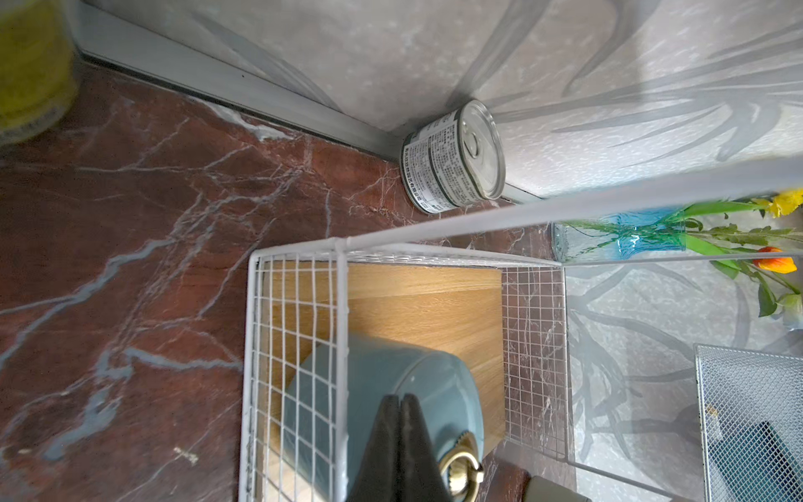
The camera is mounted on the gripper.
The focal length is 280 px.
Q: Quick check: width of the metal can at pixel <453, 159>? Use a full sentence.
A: The physical width of the metal can at pixel <453, 159> comes out to 92 millimeters.
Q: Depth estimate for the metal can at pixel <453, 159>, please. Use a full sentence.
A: The metal can at pixel <453, 159> lies at roughly 209 millimeters from the camera.
